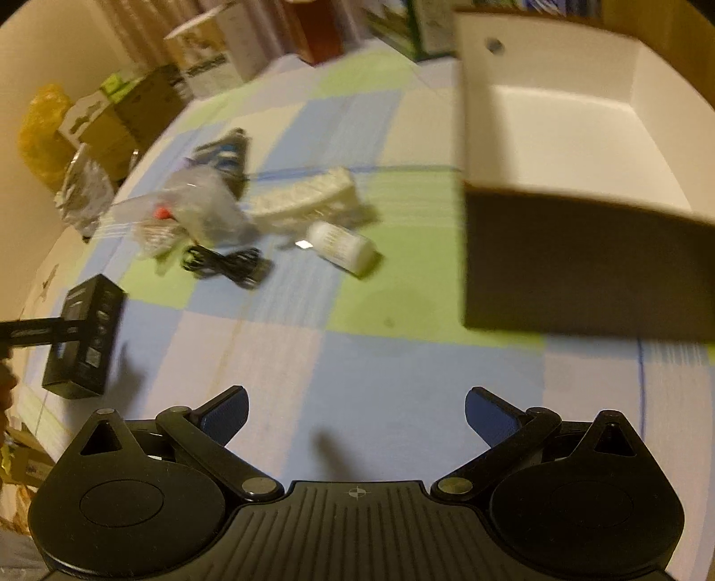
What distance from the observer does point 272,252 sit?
0.936 feet

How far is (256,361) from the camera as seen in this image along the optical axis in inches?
9.23

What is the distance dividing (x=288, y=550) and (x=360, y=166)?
12.83 inches

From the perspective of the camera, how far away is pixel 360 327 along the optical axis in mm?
227

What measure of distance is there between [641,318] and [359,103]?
398 mm

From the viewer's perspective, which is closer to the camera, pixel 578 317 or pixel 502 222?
pixel 502 222

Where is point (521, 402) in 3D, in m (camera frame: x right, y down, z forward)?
(0.097, 0.055, 0.174)

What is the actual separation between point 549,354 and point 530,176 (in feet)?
0.534

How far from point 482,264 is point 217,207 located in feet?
0.736

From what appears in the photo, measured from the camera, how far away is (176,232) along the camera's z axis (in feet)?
1.075

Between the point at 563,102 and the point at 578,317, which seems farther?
the point at 563,102

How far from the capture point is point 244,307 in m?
0.263

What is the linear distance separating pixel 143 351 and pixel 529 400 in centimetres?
31.9

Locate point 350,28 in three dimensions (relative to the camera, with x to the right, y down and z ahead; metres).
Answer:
(-0.013, -0.599, 0.529)

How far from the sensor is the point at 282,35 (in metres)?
0.614

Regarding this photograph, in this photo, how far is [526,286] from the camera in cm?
14.8

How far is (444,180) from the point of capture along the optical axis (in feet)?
0.908

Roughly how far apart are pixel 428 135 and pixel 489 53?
148 mm

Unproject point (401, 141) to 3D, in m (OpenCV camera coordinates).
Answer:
(0.047, -0.177, 0.319)

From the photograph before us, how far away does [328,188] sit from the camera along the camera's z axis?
24.4 centimetres

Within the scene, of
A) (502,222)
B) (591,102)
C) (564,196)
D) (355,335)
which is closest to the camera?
(564,196)

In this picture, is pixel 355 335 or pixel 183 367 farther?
pixel 183 367

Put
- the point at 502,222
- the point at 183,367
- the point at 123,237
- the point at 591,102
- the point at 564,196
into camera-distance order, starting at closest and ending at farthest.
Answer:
1. the point at 564,196
2. the point at 502,222
3. the point at 183,367
4. the point at 591,102
5. the point at 123,237
